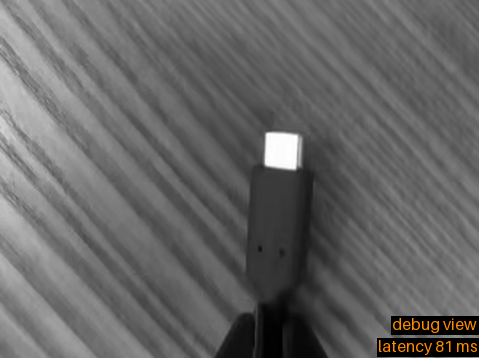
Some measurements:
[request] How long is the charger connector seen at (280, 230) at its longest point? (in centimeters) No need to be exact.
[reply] Maybe 3 centimeters.
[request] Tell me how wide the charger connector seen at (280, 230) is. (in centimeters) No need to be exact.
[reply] About 1 centimeter, judging by the image.
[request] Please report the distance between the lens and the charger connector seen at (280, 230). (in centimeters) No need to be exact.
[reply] I'd estimate 9 centimeters.
